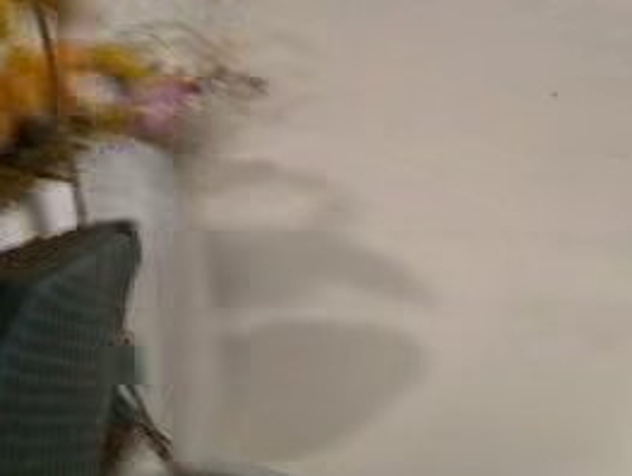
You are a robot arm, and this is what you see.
In this picture, how far from the camera is the surface at (597, 167), in millimetres?

497 millimeters.

In this picture, how far from the camera is the surface at (15, 369), in millimetres?

74 millimeters.

In this picture, how far from the camera is the surface at (383, 275), in millimetres?

436 millimeters.

In this picture, how far from the camera is the surface at (368, 414), in millimetres?

356 millimeters.

In this picture, how far from the camera is the surface at (44, 369), in millimetres?

79 millimeters.

